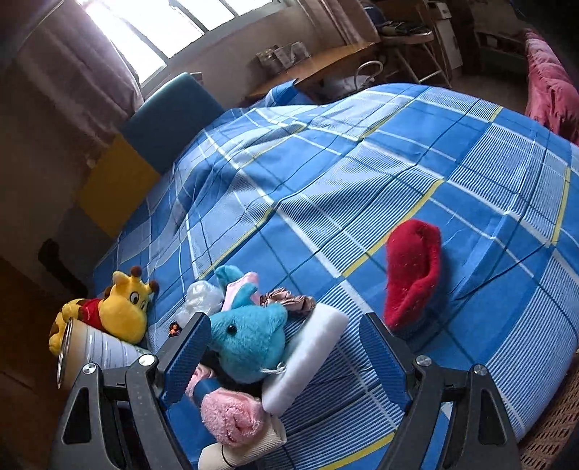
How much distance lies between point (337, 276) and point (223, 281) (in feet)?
0.438

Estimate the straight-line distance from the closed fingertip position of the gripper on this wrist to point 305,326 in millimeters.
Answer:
61

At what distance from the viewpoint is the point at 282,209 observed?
1.029 ft

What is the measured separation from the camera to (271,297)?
226 mm

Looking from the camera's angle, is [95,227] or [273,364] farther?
[95,227]

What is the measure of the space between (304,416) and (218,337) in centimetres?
10.5

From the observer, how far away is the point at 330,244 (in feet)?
0.814

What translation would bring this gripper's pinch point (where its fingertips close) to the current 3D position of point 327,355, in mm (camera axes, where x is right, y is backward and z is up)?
(30, -20, -38)

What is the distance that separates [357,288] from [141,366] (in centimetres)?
18.7

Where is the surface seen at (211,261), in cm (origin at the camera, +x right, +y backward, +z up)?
(-12.1, -35.3, -1.4)

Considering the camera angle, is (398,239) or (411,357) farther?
(398,239)

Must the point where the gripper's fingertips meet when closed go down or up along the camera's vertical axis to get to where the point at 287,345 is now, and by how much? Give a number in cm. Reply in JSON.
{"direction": "down", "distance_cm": 4.5}

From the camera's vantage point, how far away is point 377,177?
9.94 inches

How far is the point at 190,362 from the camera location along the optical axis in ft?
0.275

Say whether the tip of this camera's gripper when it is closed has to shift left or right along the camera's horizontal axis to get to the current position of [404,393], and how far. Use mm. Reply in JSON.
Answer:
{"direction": "right", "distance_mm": 42}

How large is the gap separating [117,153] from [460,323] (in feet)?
3.608

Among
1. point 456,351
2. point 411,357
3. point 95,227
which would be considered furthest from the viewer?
point 95,227

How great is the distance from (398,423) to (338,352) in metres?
0.086

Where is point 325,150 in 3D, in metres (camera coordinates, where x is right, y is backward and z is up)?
(0.069, -0.342, 0.171)

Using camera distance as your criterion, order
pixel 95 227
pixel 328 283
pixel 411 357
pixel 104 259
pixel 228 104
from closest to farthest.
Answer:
1. pixel 411 357
2. pixel 328 283
3. pixel 104 259
4. pixel 95 227
5. pixel 228 104

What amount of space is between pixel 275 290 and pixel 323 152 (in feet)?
0.802

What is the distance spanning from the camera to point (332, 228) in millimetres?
258

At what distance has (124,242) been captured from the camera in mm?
646

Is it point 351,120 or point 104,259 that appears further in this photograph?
point 104,259

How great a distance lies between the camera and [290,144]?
0.401 meters

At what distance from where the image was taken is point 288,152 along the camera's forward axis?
1.281 ft

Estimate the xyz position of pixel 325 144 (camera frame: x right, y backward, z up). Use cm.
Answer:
(7.2, -35.2, 19.0)
